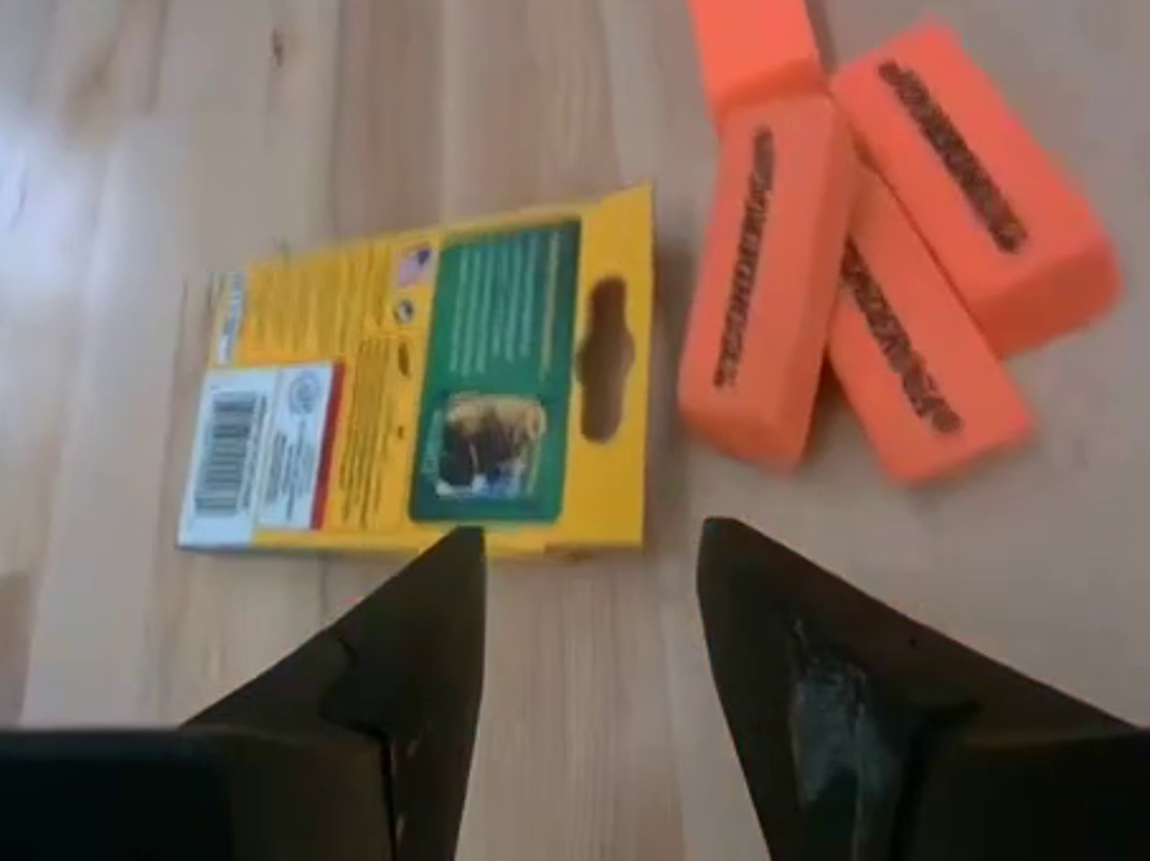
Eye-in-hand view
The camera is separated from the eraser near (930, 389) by 128 millimetres.
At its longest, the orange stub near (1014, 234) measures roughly 59 millimetres.
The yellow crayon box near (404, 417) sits 173 millimetres from the camera.
